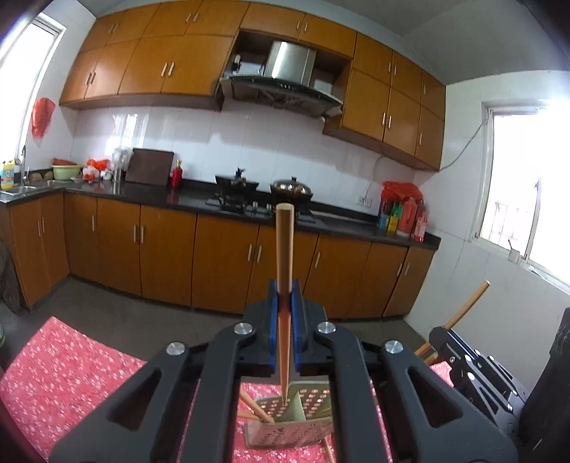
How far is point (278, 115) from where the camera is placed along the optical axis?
1.660m

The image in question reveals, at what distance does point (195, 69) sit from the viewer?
1.110 m

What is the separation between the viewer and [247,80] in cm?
115.0

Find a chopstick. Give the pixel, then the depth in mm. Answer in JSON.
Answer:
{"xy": [284, 285], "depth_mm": 101}

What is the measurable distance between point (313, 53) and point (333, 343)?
1.866 meters

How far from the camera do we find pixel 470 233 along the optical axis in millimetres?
1282

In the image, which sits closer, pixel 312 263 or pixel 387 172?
pixel 312 263

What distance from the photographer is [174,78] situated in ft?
3.613

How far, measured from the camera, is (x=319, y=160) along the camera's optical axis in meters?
1.822

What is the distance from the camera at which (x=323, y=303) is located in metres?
1.550

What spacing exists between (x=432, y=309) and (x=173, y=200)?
221.0 centimetres

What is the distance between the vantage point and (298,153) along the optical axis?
1775 mm

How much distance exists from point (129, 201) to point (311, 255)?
4.038 feet

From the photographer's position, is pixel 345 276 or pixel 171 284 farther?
pixel 345 276

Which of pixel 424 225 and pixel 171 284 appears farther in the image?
pixel 424 225

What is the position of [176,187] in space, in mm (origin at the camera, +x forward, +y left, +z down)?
(1597, 876, -366)

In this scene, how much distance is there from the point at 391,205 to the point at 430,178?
1.743 ft

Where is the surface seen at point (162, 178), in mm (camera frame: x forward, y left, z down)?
(1557, 999, -443)
